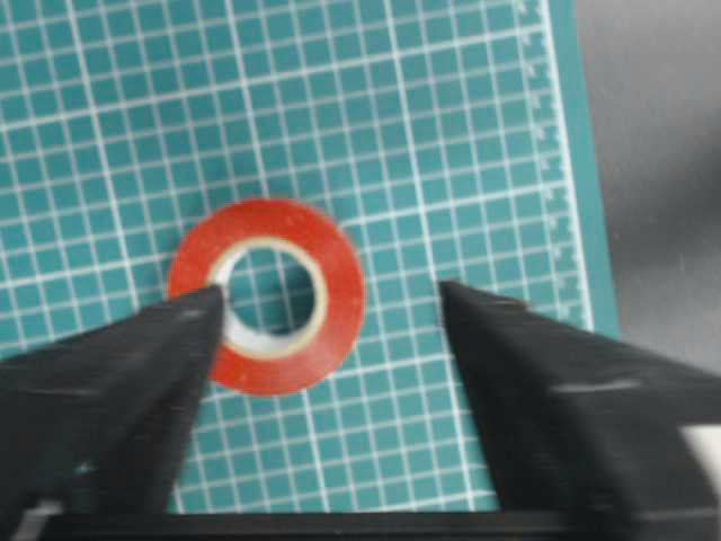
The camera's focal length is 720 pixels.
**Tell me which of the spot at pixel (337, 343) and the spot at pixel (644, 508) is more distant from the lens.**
spot at pixel (337, 343)

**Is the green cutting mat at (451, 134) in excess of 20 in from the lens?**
no

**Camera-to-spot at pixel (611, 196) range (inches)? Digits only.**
9.3

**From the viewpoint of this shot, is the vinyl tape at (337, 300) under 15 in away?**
yes

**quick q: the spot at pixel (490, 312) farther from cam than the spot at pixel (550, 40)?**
no

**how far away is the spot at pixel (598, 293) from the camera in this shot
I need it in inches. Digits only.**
9.4

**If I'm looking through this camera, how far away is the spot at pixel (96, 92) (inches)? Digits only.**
9.2

